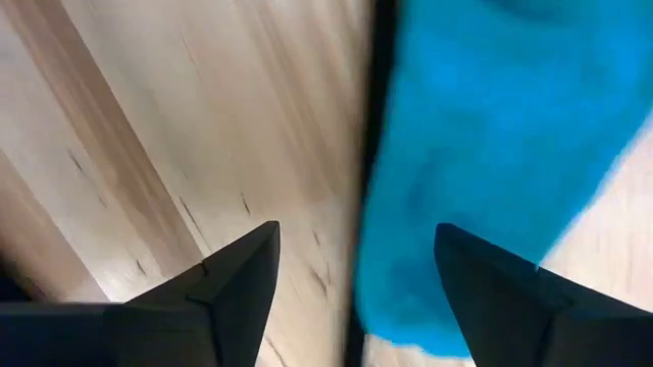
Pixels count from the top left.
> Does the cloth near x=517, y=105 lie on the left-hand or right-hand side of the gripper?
Right.
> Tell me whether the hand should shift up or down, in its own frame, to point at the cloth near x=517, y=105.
Up.
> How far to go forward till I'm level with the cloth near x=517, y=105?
0.006 m.
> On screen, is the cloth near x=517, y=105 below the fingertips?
No.
